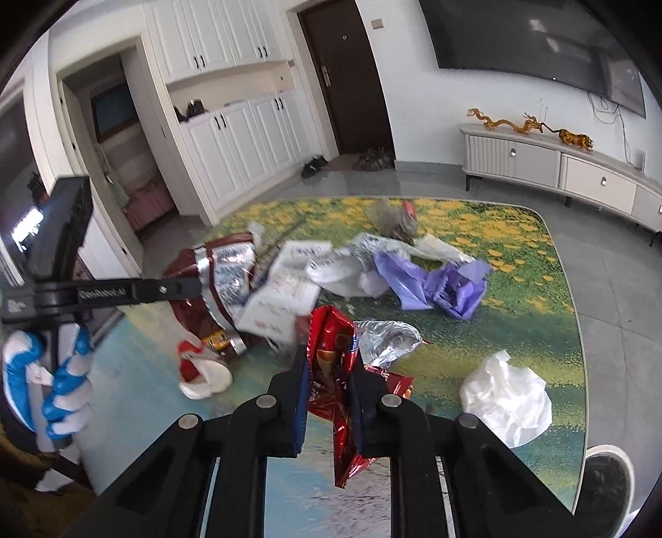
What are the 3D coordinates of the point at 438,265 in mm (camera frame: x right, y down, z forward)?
(116, -24, 245)

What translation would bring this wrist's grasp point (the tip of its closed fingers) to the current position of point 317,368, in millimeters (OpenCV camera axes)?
(-5, -1, -18)

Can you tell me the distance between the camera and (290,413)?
78 millimetres

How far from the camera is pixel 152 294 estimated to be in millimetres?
164

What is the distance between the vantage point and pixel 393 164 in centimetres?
190.8

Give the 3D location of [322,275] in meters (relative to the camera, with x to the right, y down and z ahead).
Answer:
(-0.003, -0.011, 0.216)

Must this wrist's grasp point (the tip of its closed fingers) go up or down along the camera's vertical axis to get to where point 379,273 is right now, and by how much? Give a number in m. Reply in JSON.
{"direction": "up", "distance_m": 0.047}

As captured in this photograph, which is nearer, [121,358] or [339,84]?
[121,358]

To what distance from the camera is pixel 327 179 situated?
207.6 centimetres

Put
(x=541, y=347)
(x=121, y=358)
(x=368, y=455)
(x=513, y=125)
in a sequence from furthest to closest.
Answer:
(x=513, y=125), (x=121, y=358), (x=541, y=347), (x=368, y=455)

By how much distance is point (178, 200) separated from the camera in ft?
7.169

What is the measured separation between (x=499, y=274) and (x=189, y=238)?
2.256 meters

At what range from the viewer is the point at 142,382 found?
224 millimetres

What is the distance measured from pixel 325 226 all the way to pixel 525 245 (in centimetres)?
28.1

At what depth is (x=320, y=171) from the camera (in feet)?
7.698

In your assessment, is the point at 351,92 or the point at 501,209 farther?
the point at 351,92

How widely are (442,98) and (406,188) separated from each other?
73.3 centimetres

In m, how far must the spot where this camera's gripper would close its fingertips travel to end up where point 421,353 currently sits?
0.088

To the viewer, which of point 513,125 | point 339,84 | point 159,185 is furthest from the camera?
point 159,185

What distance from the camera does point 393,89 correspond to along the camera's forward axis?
1387mm

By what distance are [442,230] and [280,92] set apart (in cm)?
291.0

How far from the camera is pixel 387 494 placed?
110mm

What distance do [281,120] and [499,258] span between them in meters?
2.603

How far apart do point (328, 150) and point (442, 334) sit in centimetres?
287.0

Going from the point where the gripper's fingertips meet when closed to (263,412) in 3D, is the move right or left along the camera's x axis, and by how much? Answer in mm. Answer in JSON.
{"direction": "left", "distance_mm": 22}

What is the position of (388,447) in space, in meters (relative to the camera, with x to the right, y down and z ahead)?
(0.019, 0.050, 0.066)

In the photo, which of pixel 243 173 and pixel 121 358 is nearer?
pixel 121 358
